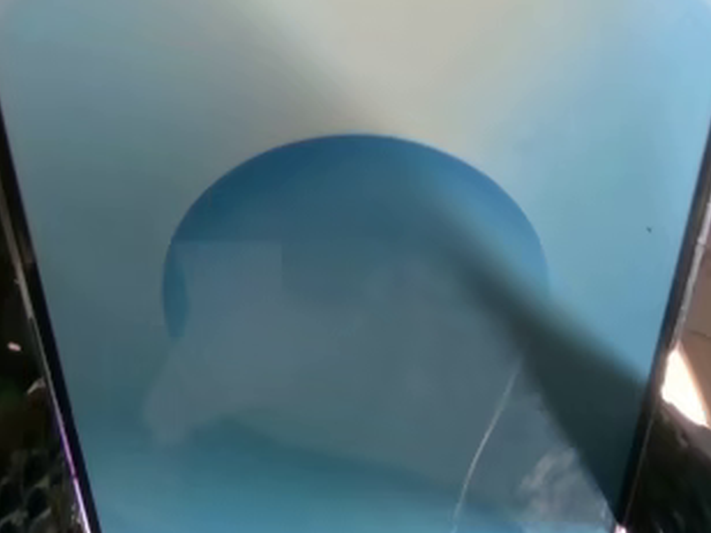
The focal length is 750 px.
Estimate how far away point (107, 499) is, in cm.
9.3
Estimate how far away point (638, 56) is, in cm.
6.8
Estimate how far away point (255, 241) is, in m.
0.077
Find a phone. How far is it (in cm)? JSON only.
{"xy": [358, 54], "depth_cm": 6.8}
